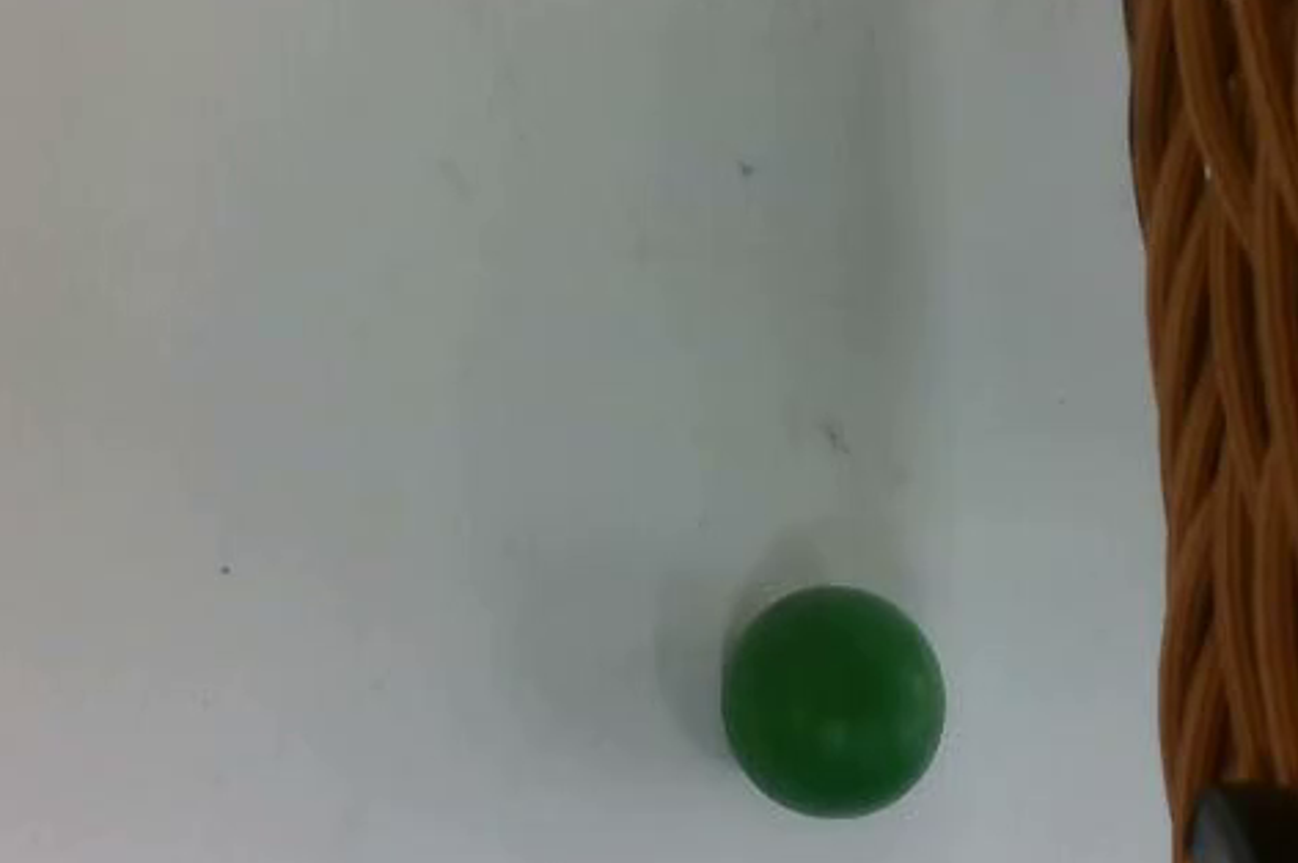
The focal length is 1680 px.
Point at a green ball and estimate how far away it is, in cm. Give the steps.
Location: (829, 677)
Endpoints: (834, 586), (834, 817)
Apparent size = 817 - 586 = 231 px
Real size ≈ 4.5 cm
Distance from the camera = focal length × real size / apparent size = 1680 × 4.5 / 231 = 32.7 cm
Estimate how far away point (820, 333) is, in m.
0.36
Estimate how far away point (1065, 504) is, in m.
0.38
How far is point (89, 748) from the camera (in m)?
0.28
